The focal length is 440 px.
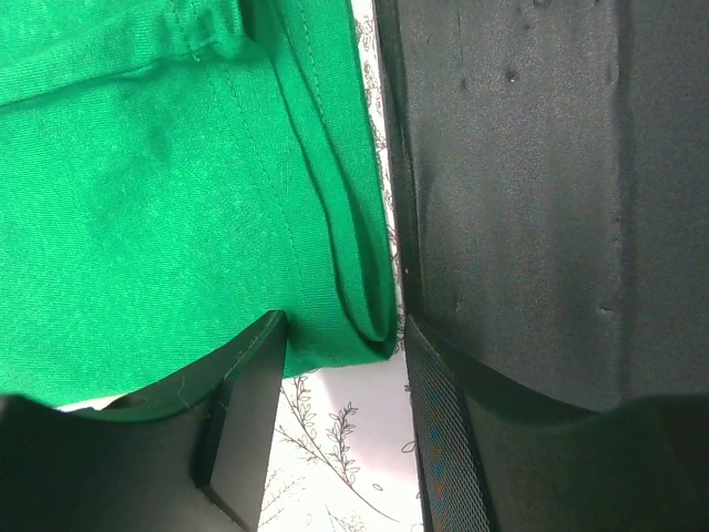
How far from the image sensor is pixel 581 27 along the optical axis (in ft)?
0.40

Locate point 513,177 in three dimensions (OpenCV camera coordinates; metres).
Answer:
(0.052, -0.029, 0.134)

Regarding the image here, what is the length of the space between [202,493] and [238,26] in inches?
4.48

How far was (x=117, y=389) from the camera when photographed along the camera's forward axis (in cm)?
16.5

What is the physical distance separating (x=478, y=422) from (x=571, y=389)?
97 mm

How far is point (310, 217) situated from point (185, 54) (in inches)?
2.40

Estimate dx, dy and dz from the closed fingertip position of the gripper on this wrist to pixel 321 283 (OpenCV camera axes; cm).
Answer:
(-0.7, -1.4, -0.4)

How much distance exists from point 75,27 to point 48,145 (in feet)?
0.13

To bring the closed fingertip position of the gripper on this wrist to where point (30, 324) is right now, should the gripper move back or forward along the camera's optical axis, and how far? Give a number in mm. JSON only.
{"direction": "forward", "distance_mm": 19}

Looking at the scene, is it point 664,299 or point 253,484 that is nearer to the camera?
point 253,484

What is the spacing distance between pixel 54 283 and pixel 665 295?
0.693 feet

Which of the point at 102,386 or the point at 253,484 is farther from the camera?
the point at 102,386

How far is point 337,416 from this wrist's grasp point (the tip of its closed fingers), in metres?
0.04

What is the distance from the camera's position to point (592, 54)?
12.4 centimetres

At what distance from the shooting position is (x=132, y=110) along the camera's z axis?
0.458 feet

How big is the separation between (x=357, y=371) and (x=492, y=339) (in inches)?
1.90

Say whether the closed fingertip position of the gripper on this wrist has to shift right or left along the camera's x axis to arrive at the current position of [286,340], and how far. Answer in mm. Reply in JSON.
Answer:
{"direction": "left", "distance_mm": 19}

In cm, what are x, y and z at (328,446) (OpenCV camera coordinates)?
(-0.7, 6.7, 16.5)

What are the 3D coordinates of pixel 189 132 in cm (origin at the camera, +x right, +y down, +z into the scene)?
(-5.1, -4.5, 14.2)

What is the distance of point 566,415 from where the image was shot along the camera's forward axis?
0.219 feet

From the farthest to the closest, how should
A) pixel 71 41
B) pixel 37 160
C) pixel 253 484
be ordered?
pixel 37 160, pixel 71 41, pixel 253 484

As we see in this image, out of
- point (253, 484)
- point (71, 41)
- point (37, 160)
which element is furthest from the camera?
point (37, 160)

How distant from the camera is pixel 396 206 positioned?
143 mm

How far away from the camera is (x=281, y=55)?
0.13 m

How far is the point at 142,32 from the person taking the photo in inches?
4.81

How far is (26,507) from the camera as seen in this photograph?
0.04 m
